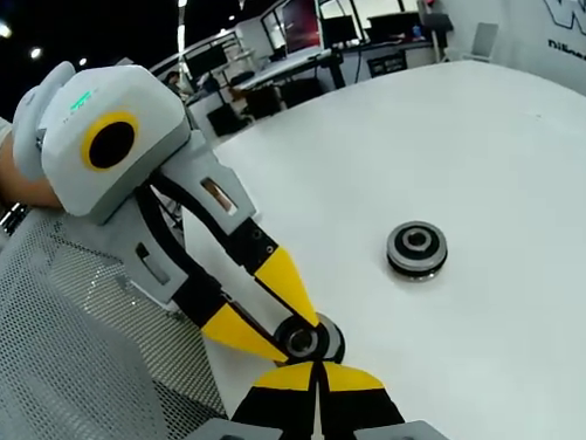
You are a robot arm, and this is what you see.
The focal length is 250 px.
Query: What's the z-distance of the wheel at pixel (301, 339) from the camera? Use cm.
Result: 12.9 centimetres
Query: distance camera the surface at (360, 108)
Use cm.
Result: 43.5 centimetres
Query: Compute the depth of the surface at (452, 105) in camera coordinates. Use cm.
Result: 34.4 centimetres
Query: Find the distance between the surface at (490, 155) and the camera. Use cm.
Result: 21.6 centimetres
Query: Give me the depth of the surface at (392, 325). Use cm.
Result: 13.3 centimetres
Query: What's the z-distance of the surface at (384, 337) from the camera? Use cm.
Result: 13.0 centimetres
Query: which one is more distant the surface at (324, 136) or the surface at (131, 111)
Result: the surface at (324, 136)
